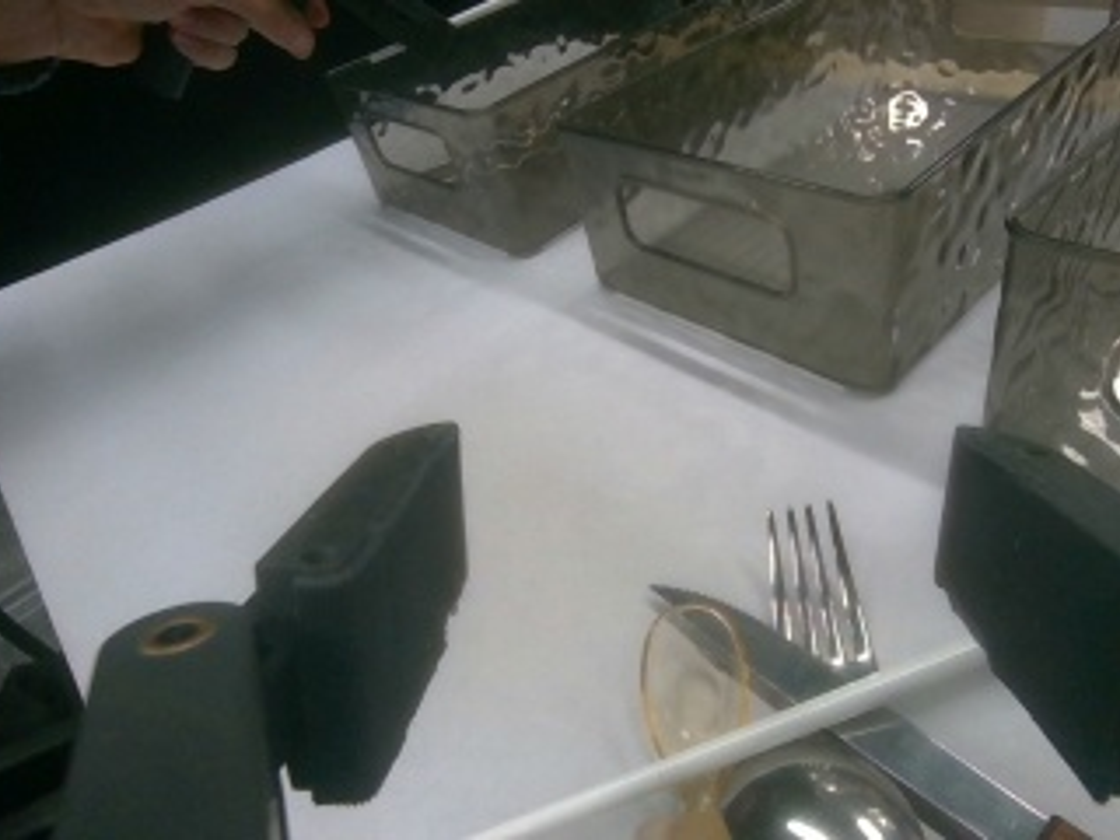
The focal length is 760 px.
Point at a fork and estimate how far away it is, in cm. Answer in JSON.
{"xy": [817, 603], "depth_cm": 21.0}
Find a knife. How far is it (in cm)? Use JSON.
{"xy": [964, 806], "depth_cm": 16.1}
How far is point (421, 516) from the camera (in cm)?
8.2
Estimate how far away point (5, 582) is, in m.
1.11
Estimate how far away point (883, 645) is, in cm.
19.8
